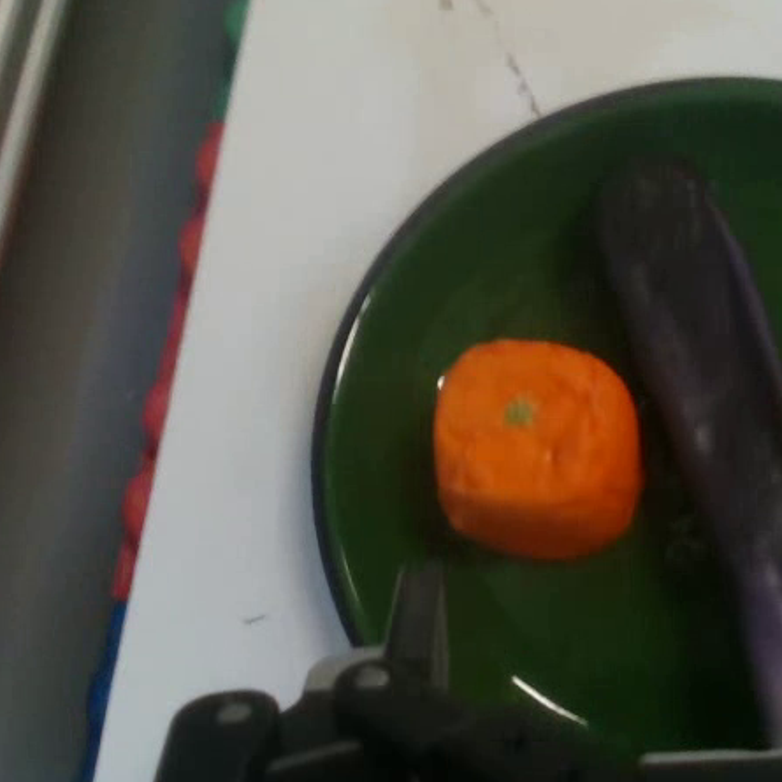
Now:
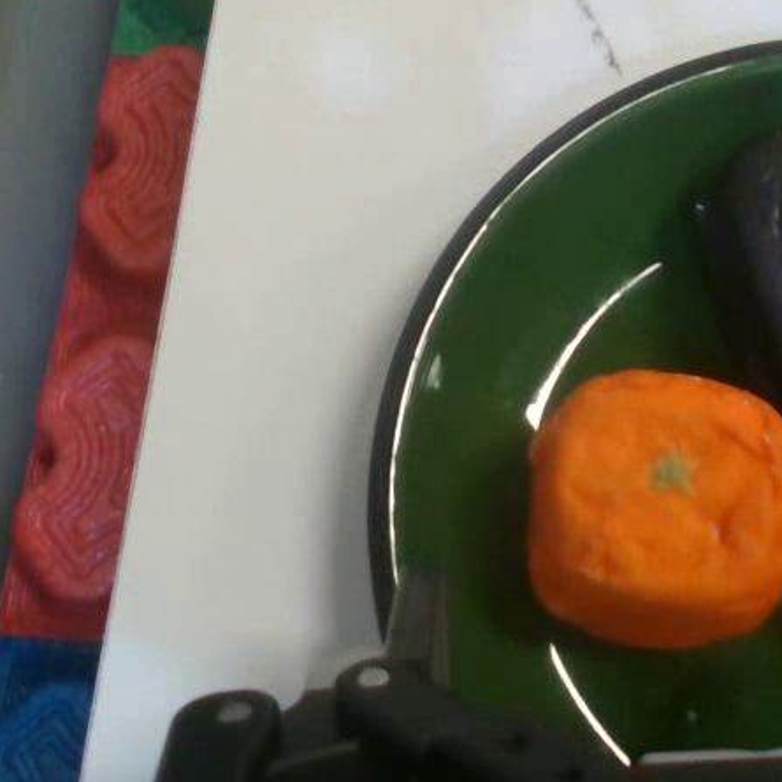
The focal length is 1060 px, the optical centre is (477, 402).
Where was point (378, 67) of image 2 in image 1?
[352, 121]
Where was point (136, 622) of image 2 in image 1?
[156, 539]
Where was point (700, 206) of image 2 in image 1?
[586, 217]
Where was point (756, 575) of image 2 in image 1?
[578, 488]
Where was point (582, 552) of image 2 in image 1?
[451, 474]
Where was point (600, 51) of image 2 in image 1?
[524, 100]
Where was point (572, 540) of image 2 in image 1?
[444, 464]
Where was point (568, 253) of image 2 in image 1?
[483, 257]
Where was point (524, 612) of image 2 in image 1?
[438, 532]
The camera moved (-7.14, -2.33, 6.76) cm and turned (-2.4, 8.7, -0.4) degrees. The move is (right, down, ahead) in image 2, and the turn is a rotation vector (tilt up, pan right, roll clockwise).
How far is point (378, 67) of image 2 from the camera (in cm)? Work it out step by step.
In image 1: (352, 121)
Lens distortion: small
Corrected for the turn = (352, 121) rotated by (2.4, -8.7, 0.4) degrees = (184, 62)
Parallax in x = 184 - 378 = -194 px
Pixels from centre = 184 - 477 = -293 px
Depth = (focal length · move right - pixels from centre · move ahead) / parallax = (1060 · (-7.14) - (-293) · 6.76) / (-194) = (-7568.4 - (-1980.68)) / (-194) = -5587.72 / (-194) = 28.8 cm
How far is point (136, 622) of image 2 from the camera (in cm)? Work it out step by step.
In image 1: (156, 539)
Lens distortion: small
Corrected for the turn = (156, 539) rotated by (2.4, -8.7, 0.4) degrees = (-29, 498)
Parallax in x = -29 - 136 = -165 px
Pixels from centre = -29 - 477 = -506 px
Depth = (focal length · move right - pixels from centre · move ahead) / parallax = (1060 · (-7.14) - (-506) · 6.76) / (-165) = (-7568.4 - (-3420.56)) / (-165) = -4147.84 / (-165) = 25.1 cm
